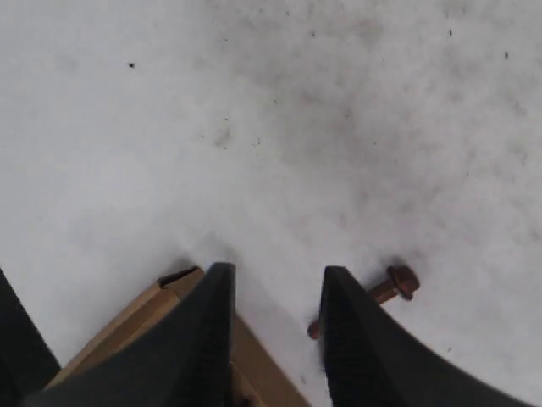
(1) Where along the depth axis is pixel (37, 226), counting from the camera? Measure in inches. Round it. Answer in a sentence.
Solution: The distance between the lens and pixel (37, 226) is 13 inches.
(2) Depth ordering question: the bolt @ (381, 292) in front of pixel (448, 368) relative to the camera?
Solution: no
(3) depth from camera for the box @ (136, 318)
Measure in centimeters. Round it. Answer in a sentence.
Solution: From where the picture was taken, the box @ (136, 318) is about 27 centimeters away.
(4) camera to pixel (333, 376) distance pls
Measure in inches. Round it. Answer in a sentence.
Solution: Looking through the camera, pixel (333, 376) is about 4 inches away.
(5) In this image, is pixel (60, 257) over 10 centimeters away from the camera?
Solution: yes
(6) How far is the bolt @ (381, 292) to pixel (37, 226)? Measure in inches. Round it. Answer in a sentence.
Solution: The segment joining the bolt @ (381, 292) and pixel (37, 226) has a length of 10 inches.
